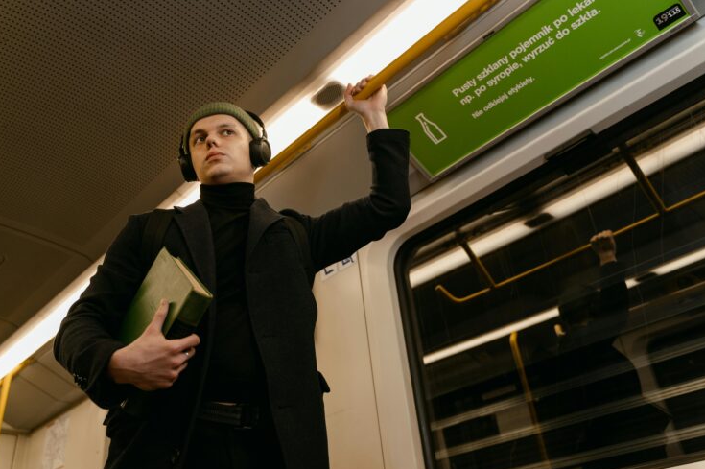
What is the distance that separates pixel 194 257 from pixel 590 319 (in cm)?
136

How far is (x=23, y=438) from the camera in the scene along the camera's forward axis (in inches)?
231

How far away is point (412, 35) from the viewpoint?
7.81ft

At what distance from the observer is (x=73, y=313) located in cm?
152

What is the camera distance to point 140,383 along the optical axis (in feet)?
4.25

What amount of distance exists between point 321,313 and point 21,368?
3233 millimetres

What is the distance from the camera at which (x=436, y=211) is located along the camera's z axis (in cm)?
253

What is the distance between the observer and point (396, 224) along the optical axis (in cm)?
184

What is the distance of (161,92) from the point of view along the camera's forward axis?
2.60m

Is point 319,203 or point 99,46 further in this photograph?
point 319,203

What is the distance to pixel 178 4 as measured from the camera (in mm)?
2251

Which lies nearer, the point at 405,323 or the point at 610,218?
the point at 610,218

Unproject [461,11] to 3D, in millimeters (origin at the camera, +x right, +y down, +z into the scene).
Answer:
(365, -747, 2073)

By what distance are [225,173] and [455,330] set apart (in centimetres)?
119

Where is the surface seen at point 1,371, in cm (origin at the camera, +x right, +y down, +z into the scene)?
(-290, 114, 504)

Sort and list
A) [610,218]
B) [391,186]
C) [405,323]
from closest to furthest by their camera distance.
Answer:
[391,186] < [610,218] < [405,323]

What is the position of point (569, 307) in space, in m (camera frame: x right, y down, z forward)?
(0.77, 0.26, 2.19)

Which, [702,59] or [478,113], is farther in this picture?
[478,113]

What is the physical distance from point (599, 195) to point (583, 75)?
0.43 metres

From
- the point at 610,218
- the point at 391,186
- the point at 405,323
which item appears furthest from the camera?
the point at 405,323

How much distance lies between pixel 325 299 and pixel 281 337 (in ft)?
4.59

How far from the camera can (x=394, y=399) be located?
2412 millimetres

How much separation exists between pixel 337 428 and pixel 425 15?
167 cm
